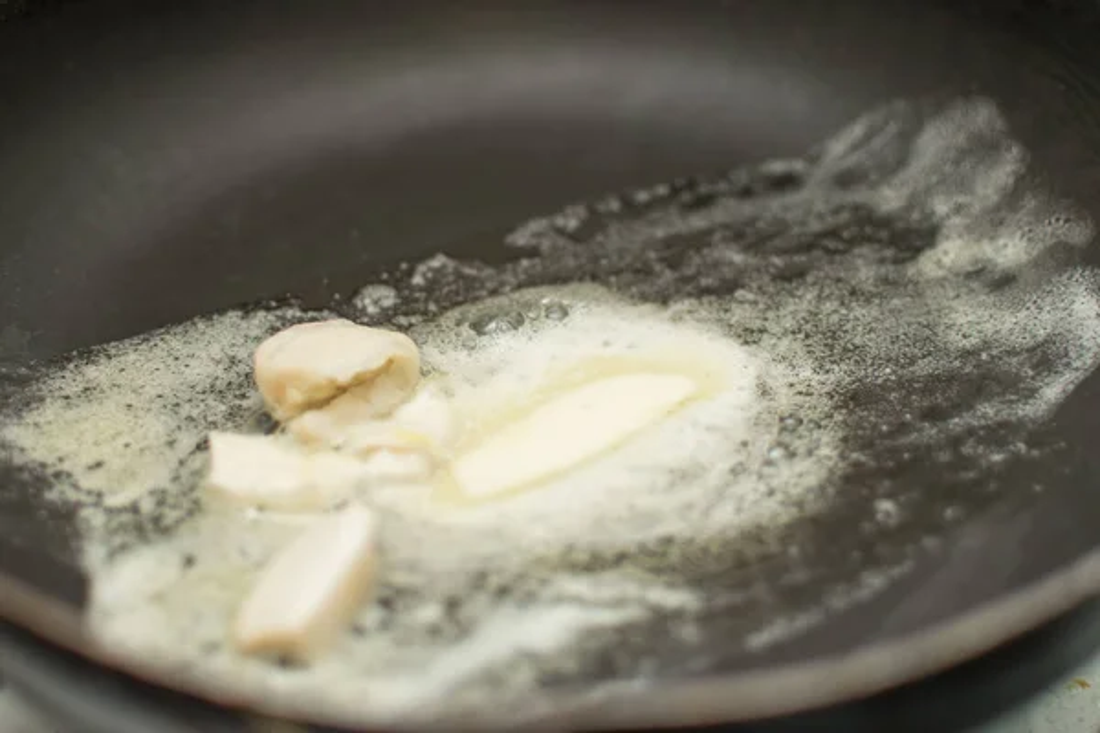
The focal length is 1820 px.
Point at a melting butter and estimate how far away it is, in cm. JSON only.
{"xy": [569, 431], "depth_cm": 31.8}
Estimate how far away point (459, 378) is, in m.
0.335
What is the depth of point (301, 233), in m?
0.378
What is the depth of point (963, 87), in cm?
40.0
